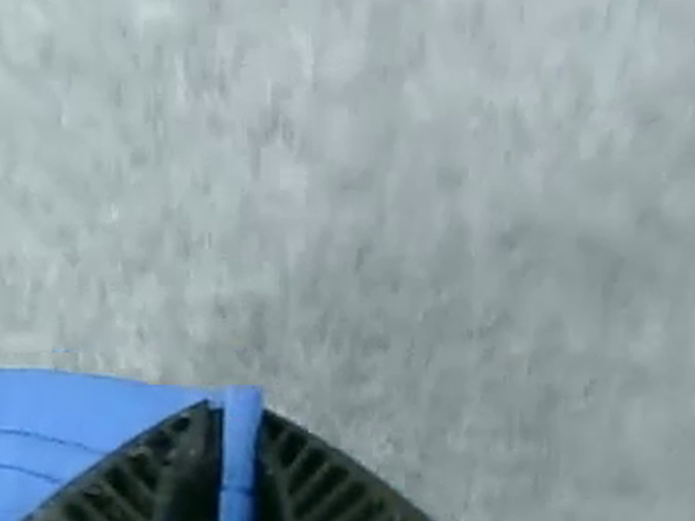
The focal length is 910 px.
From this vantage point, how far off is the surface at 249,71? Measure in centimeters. The depth is 31.9 cm.
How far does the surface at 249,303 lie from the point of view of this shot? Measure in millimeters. 304 mm or so.
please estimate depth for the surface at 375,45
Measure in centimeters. 32.4 cm.
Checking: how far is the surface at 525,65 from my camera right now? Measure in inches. I'd estimate 12.9 in.
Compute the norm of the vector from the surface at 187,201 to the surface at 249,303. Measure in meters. 0.041 m or so.
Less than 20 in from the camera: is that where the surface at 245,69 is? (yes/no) yes
